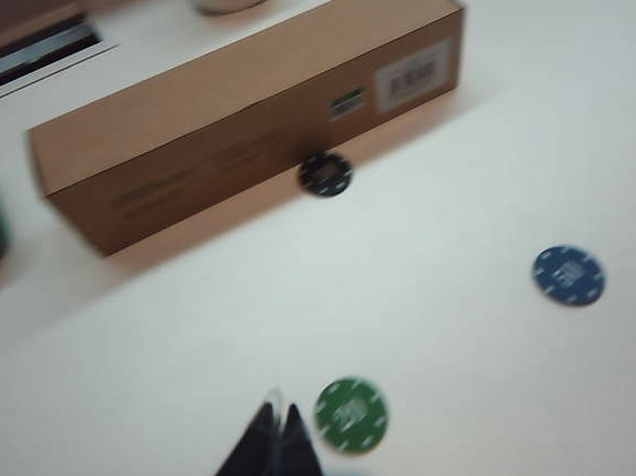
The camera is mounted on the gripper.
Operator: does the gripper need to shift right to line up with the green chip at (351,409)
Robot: yes
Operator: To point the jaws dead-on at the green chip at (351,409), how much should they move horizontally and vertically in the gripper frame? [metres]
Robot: right: 0.021, down: 0.136
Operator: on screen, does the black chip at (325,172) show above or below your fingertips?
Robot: above
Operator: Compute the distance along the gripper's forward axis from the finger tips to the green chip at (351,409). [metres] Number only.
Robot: 0.121
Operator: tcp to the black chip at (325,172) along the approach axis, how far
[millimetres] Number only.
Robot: 264
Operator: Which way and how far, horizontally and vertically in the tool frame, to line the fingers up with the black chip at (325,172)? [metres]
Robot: right: 0.006, down: 0.062
